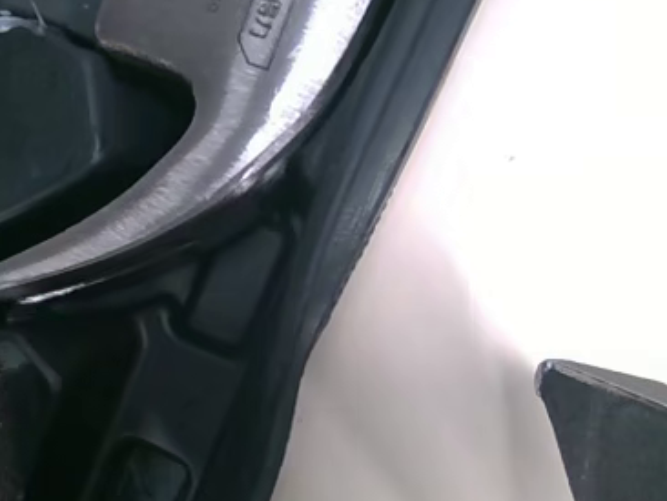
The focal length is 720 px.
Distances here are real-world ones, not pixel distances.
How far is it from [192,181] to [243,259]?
0.87 inches

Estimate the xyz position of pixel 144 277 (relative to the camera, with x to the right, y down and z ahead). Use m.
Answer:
(-0.028, 0.004, 0.104)

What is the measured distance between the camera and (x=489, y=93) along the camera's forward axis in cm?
11.9

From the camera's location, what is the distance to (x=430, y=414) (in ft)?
0.37

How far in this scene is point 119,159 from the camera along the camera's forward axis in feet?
0.30

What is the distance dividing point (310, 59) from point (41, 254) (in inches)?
1.64

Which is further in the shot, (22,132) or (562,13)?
(562,13)

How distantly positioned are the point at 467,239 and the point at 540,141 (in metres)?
0.02

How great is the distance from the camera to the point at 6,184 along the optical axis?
93 millimetres

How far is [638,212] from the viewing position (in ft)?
0.38

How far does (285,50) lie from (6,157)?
40mm

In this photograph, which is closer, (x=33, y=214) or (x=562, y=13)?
(x=33, y=214)

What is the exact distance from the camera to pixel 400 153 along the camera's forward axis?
0.09 metres

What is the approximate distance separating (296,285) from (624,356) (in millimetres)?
54

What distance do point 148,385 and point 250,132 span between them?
1.73 inches

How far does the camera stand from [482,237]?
11.6 cm

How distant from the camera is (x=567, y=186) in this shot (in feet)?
0.38

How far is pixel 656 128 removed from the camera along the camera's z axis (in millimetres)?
116

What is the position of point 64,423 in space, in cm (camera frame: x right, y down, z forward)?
(-4.1, 2.6, 10.2)

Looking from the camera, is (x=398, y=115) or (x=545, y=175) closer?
(x=398, y=115)

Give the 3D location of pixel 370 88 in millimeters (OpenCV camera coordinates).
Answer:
(4, -20, 92)
